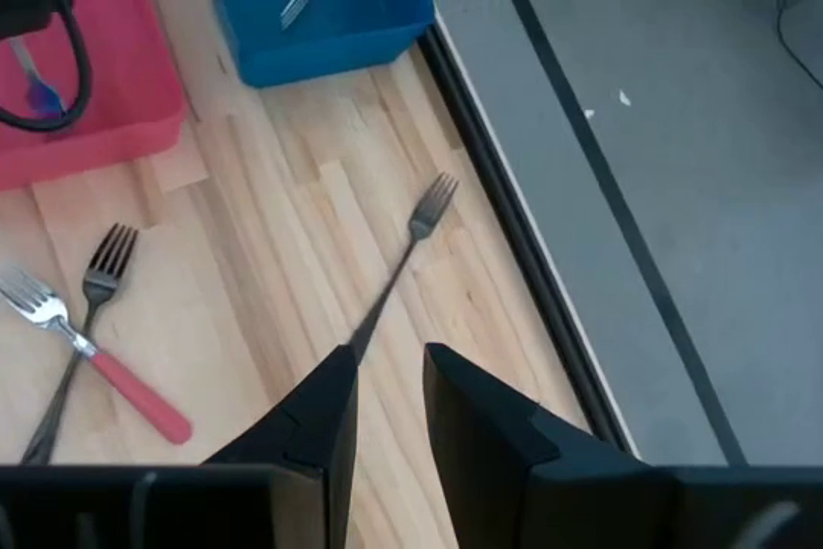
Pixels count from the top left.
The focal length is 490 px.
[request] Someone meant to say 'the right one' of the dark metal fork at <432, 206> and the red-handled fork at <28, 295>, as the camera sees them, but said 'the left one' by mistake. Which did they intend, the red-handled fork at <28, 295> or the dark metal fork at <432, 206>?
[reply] The dark metal fork.
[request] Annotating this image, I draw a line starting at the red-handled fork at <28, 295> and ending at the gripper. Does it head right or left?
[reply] Right.
